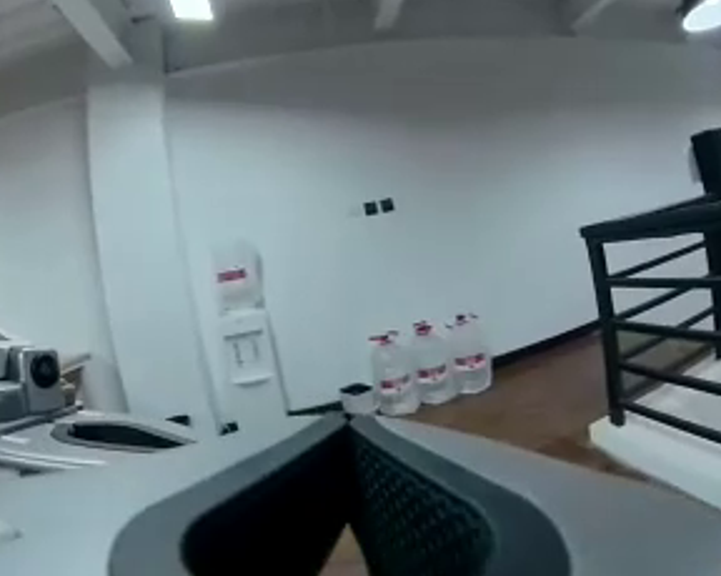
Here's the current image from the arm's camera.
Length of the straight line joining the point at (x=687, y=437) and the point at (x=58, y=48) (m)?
4.396 metres.

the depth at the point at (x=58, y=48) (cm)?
204.9 centimetres.

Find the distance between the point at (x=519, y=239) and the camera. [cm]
280.9 centimetres.

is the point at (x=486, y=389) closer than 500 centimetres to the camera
Yes.

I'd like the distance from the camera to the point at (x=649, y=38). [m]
2.900 metres.

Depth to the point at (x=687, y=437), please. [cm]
121.0 centimetres.

